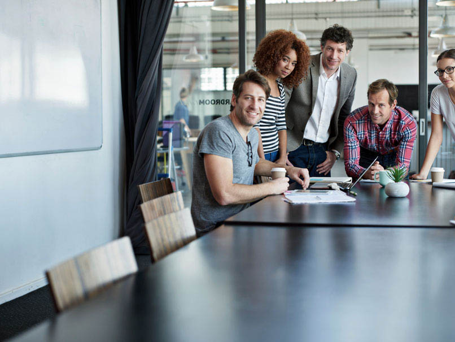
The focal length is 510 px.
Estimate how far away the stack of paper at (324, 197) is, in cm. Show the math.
Endpoints: (283, 199), (354, 198)
Real size ≈ 31.9 cm
Apparent size = √((354 - 283)² + (199 - 198)²) = 71 px
Distance from the camera = focal length × real size / apparent size = 510 × 31.9 / 71 = 229.1 cm
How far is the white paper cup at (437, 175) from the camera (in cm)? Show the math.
Endpoints: (437, 167), (437, 182)
Real size ≈ 8.5 cm
Apparent size = 182 - 167 = 15 px
Distance from the camera = focal length × real size / apparent size = 510 × 8.5 / 15 = 289.0 cm
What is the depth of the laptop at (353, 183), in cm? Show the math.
Endpoints: (339, 188), (378, 158)
Real size ≈ 25.7 cm
Apparent size = √((378 - 339)² + (188 - 158)²) = 49 px
Distance from the camera = focal length × real size / apparent size = 510 × 25.7 / 49 = 267.5 cm
